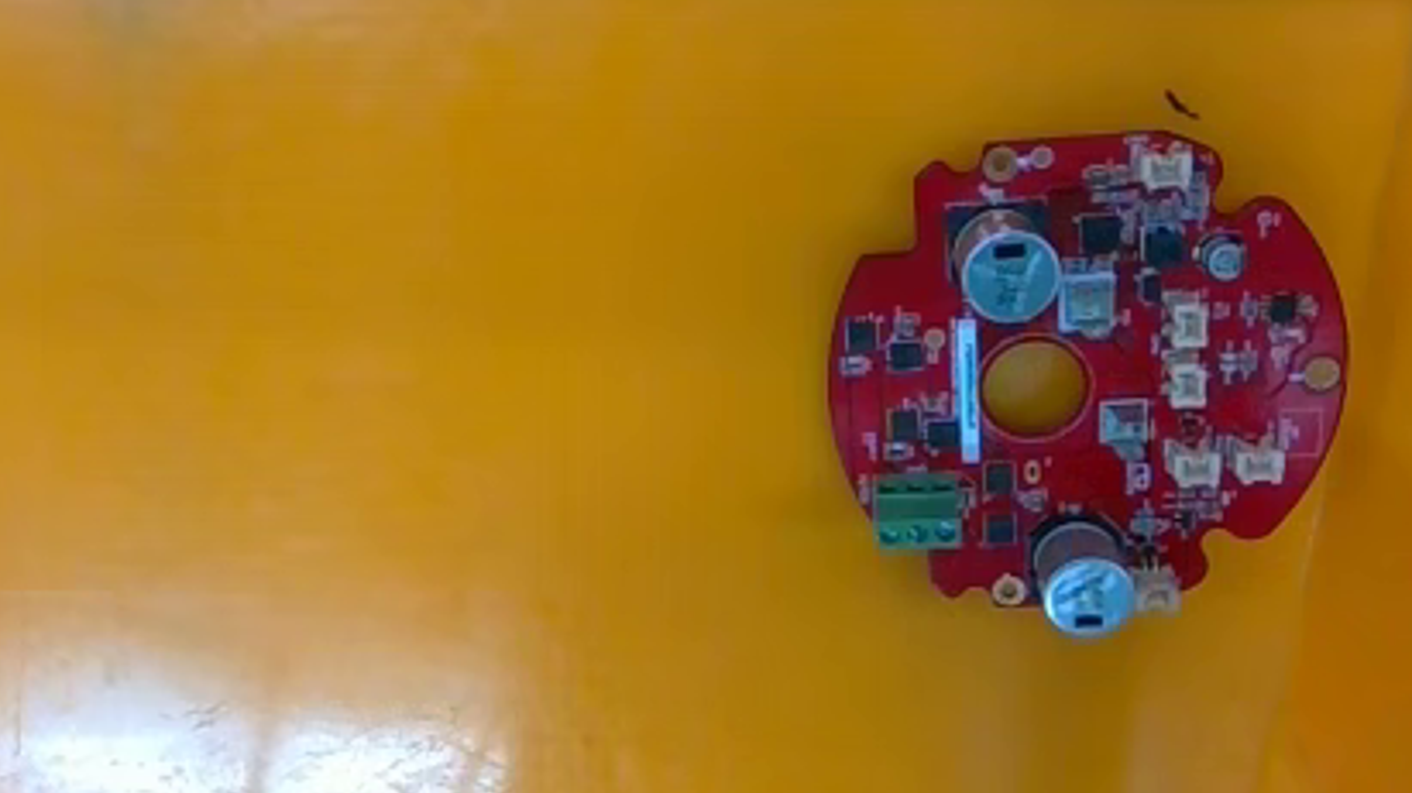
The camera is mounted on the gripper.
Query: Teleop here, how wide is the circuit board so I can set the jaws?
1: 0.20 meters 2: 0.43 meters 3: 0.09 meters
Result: 3: 0.09 meters
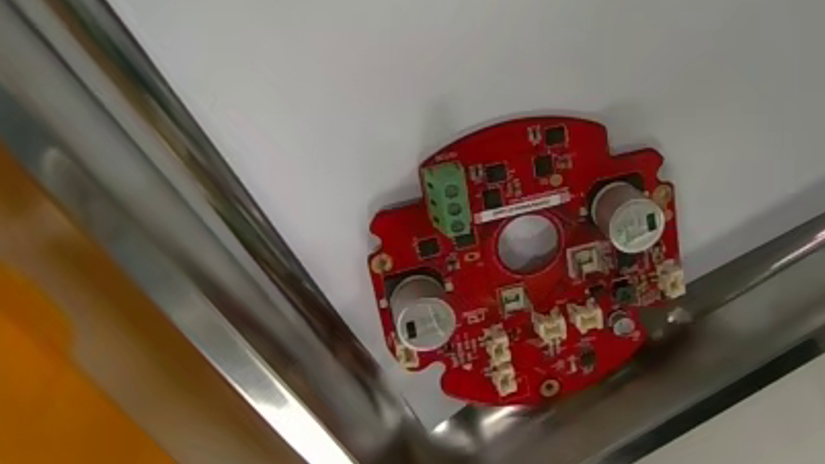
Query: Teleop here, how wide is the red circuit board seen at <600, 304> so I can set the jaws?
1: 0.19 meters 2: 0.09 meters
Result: 2: 0.09 meters
